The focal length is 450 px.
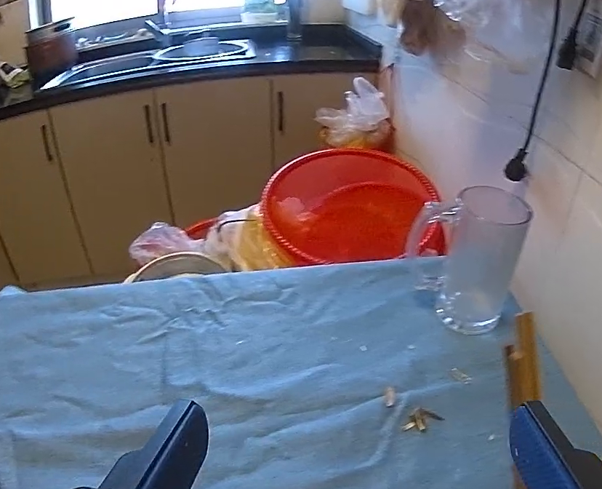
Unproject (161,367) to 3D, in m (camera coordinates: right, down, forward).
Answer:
(-0.149, 0.124, 0.438)

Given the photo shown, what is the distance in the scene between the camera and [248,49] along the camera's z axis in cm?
147.5

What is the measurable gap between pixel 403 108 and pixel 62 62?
132.6cm

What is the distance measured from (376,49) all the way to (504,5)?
85.2cm

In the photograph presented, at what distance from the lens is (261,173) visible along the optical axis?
150.5 cm

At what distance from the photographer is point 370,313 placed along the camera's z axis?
1.654 feet

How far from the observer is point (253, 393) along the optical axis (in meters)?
0.41

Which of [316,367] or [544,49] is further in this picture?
[544,49]

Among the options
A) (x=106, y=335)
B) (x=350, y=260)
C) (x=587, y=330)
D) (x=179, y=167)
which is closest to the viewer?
(x=106, y=335)

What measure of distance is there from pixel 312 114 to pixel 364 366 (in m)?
1.11

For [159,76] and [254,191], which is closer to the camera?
[159,76]

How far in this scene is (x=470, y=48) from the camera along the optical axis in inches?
30.18

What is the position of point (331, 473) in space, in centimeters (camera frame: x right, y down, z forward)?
(2.2, 19.2, 34.0)

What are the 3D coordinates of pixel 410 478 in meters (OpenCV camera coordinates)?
(0.089, 0.198, 0.333)

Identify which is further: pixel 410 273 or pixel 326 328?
pixel 410 273

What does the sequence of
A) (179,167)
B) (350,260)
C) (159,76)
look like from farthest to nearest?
(179,167), (159,76), (350,260)

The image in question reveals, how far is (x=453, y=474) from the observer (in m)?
0.33

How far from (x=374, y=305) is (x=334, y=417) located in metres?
0.16

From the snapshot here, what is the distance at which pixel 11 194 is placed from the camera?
1.37 meters

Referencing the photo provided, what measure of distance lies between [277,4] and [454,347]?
1.69 meters

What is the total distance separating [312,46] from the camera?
1.52 metres

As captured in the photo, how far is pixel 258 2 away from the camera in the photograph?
1.68m

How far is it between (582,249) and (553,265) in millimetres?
71
